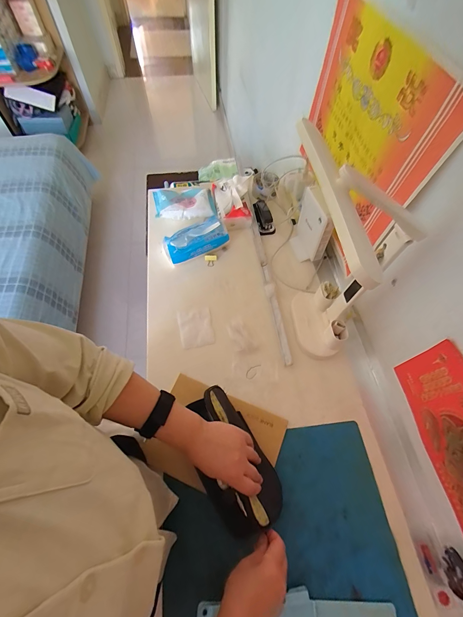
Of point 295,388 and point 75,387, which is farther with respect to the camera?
point 295,388

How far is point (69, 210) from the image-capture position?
139.4 cm

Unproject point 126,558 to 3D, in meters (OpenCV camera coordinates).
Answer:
(-0.089, 0.212, 0.234)

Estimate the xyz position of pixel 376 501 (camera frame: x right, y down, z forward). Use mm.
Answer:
(259, 346, 493)

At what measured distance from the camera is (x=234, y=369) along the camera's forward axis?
1.971 ft

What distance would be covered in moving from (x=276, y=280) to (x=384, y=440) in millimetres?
424

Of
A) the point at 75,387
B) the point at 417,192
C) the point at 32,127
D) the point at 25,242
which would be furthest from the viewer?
the point at 32,127

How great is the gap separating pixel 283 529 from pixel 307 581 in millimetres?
74

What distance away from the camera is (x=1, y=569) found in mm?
159

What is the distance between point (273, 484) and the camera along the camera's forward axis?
1.555 ft

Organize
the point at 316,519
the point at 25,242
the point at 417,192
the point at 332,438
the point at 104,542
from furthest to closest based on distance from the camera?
the point at 25,242
the point at 332,438
the point at 316,519
the point at 417,192
the point at 104,542

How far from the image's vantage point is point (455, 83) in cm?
35.8

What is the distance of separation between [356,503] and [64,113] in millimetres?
2565

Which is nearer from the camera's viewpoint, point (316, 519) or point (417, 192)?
point (417, 192)

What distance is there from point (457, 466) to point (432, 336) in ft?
0.639

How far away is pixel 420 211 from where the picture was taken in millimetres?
430

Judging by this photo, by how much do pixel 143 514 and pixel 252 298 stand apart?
495mm

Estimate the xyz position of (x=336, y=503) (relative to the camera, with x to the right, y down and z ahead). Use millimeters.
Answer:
(188, 350, 495)

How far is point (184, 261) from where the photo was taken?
73.1cm

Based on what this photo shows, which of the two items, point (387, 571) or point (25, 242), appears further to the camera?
point (25, 242)

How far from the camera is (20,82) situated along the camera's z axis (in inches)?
67.87

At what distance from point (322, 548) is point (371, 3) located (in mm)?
945

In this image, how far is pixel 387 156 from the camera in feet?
1.608
